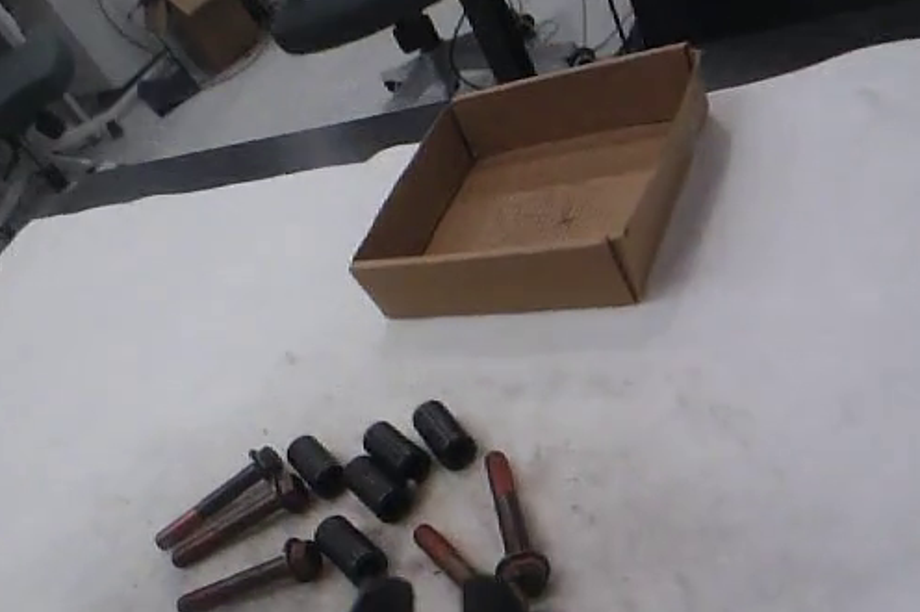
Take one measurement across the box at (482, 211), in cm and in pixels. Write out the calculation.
True size ≈ 17.2 cm
Edges: (365, 238), (689, 166)
Size in the image = √((689 − 365)² + (238 − 166)²) = 332 px
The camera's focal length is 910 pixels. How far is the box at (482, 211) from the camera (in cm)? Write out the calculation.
Distance from the camera = focal length × true size ÷ size in the image = 910 × 17.2 ÷ 332 = 47.1 cm
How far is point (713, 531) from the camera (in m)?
0.31
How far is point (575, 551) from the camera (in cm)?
33.3
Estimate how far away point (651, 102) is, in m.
0.51
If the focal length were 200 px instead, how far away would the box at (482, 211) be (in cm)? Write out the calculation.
Distance from the camera = focal length × true size ÷ size in the image = 200 × 17.2 ÷ 332 = 10.4 cm
